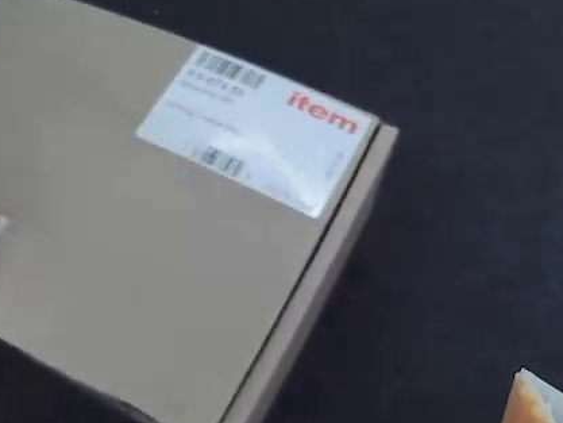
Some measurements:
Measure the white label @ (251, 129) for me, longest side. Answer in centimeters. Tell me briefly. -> I'd say 6.8 cm.
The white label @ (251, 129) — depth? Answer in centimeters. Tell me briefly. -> Somewhere near 24.3 cm.
